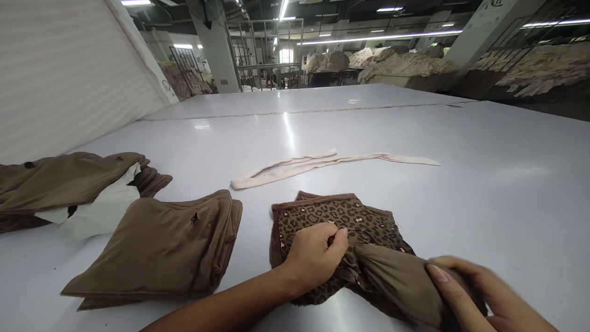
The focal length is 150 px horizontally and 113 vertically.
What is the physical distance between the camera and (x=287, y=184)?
72.01 inches

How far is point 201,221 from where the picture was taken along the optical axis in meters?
0.260

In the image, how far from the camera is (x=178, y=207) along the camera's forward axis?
30.7 cm

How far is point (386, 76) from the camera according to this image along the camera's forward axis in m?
3.599

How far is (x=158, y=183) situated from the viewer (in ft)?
1.260

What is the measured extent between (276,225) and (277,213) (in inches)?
1.23

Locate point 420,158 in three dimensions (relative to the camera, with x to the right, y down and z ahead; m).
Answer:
(0.417, -0.033, 0.565)

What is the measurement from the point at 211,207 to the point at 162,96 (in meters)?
1.748

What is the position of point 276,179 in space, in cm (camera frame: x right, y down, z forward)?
(-6.1, 5.7, 44.6)

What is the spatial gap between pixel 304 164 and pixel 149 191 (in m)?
0.480

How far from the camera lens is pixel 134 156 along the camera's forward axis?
32.2 centimetres

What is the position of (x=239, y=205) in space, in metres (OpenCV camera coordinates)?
(-0.137, 0.129, 0.339)

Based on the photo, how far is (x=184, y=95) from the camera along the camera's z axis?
124.78 inches

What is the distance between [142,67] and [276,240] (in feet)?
5.744

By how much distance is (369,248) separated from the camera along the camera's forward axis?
20.7 centimetres

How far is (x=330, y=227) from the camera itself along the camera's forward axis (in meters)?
0.227
